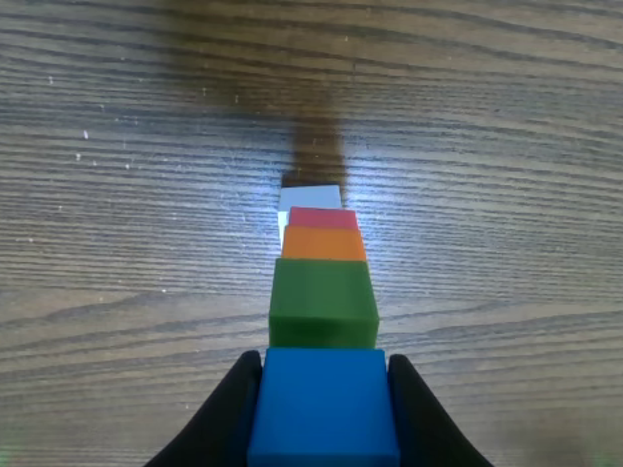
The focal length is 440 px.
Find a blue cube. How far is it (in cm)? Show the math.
Location: (325, 437)
Opposite edges: (256, 413), (392, 413)
Span in the image = 392 - 256 = 136 px
Actual span ≈ 2.5 cm
Distance from the camera = focal length * actual span / span in the image = 440 * 2.5 / 136 = 8.1 cm
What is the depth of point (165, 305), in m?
0.222
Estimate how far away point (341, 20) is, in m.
0.165
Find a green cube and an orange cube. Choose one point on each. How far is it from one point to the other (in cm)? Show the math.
Green cube: at (325, 317), depth ≈ 10.6 cm
Orange cube: at (313, 244), depth ≈ 13.6 cm
Difference across the image ≈ 1.8 cm
Depth difference = 13.6 - 10.6 = 3.0 cm
Distance = sqrt(difference across the image^2 + depth difference^2) = sqrt(1.8^2 + 3.0^2) = 3.5 cm
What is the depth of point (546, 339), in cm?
24.1
